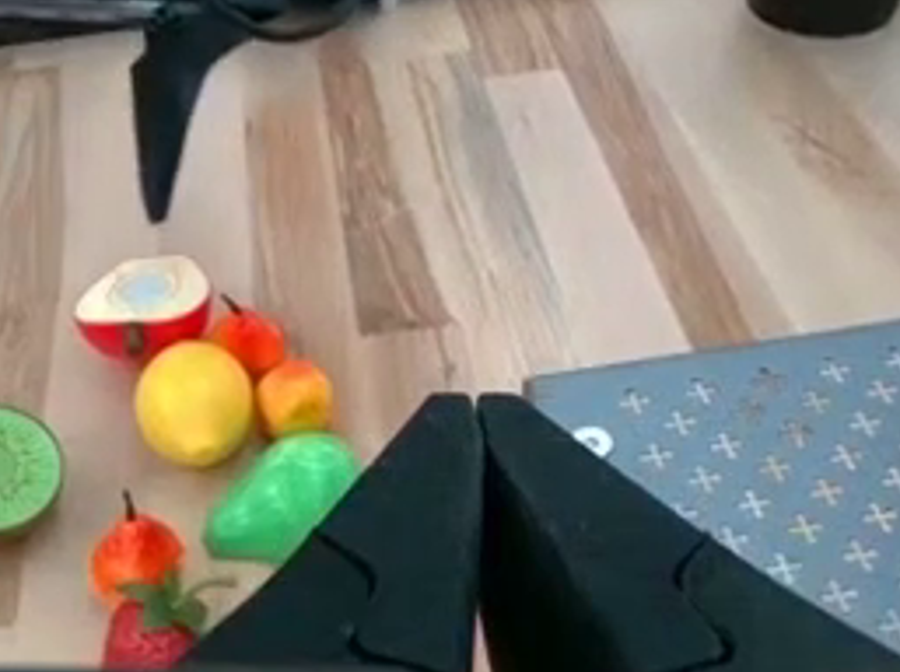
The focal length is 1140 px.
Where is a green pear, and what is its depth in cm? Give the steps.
Location: (285, 491)
Opposite edges: (221, 559), (342, 438)
Span in the image = √((342 − 221)² + (559 − 438)²) = 171 px
Physical span ≈ 6.0 cm
Depth = focal length × physical span ÷ span in the image = 1140 × 6.0 ÷ 171 = 40.0 cm
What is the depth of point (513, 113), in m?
0.598
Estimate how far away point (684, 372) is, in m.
0.270
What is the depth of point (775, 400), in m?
0.261
